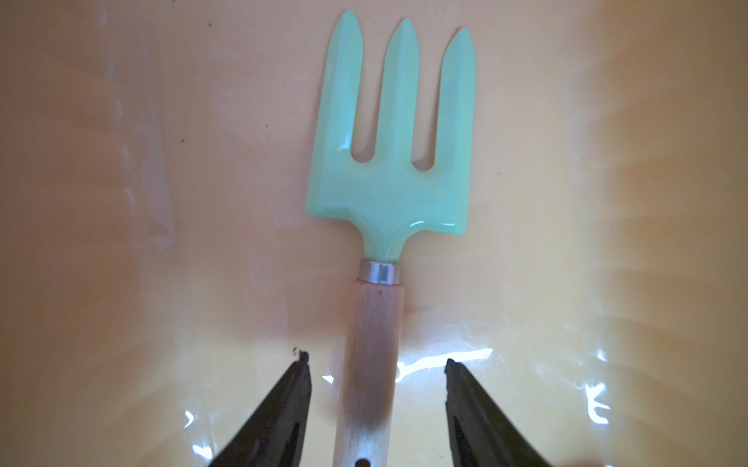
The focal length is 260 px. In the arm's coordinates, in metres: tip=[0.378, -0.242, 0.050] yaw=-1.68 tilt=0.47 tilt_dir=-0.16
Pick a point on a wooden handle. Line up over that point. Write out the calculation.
Wooden handle: at (362, 435)
Where the gripper would land: (374, 371)
Gap right in the image ~ -0.005 m
Gap up in the image ~ -0.021 m
Image right, in the arm's axes = (cos(yaw), sin(yaw)) = (cos(-1.68), sin(-1.68)) = (-0.109, -0.994)
Image up, in the arm's axes = (-sin(yaw), cos(yaw)) = (0.994, -0.109)
Move = gap right * image right + gap up * image up = -0.005 * (-0.109, -0.994) + (-0.021) * (0.994, -0.109) = (-0.020, 0.007) m
New position = tip + move = (0.378, -0.242) + (-0.020, 0.007) = (0.358, -0.235) m
Length of the move = sqrt((-0.020)**2 + 0.007**2) = 0.021 m
Lined up already (within 0.02 m)? 0.021 >= 0.02, so no
